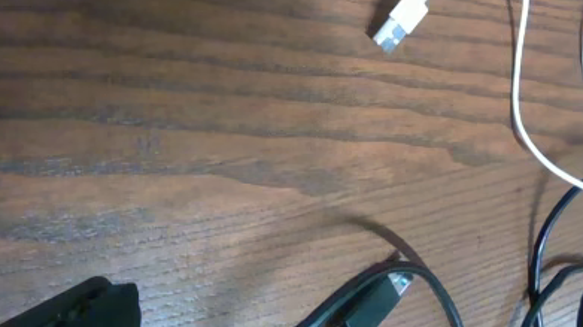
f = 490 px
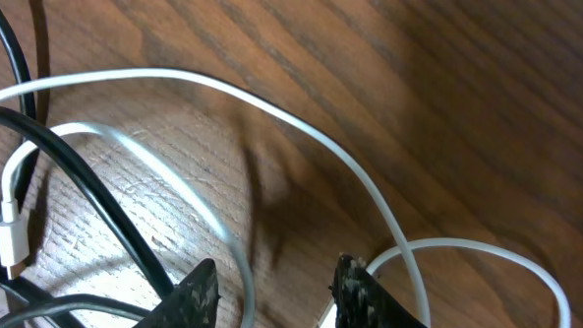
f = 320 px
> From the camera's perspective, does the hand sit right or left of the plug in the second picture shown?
right
